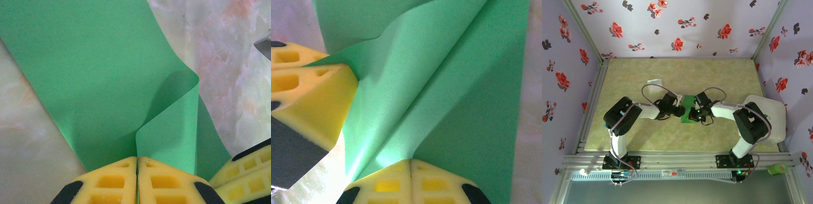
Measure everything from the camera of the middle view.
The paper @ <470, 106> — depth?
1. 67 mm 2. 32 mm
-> 1
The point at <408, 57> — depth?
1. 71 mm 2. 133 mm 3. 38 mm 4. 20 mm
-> 1
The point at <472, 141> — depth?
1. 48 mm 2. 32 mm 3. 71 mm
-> 3
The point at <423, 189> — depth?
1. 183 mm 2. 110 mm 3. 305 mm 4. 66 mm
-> 4
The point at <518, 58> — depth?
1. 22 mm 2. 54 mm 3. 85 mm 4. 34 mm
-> 2
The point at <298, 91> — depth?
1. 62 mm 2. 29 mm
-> 1
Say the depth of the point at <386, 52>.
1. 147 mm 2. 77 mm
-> 2
